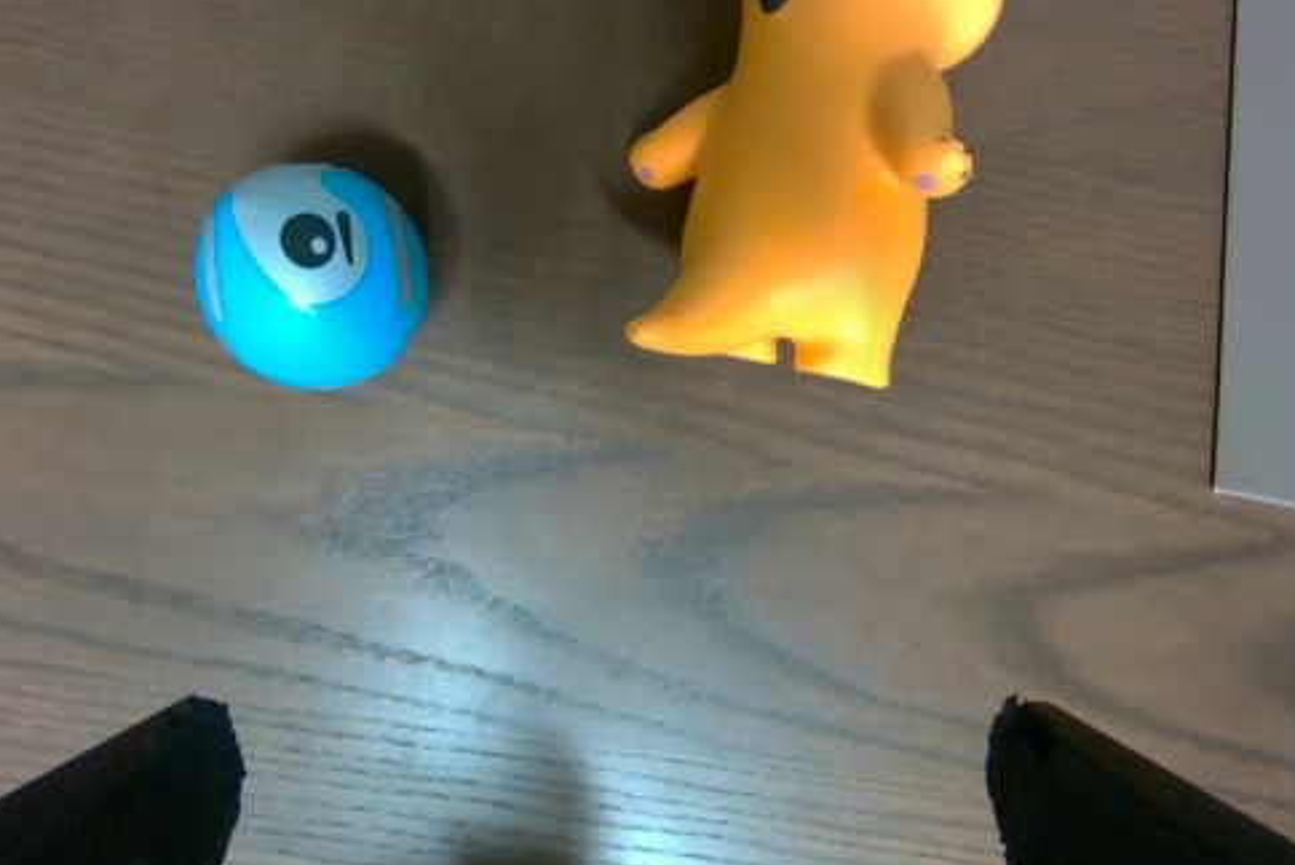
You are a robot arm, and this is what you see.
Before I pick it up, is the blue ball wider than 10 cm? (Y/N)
N
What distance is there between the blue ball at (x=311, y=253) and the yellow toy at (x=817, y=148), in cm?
12.2 cm
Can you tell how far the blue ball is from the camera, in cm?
20.5 cm
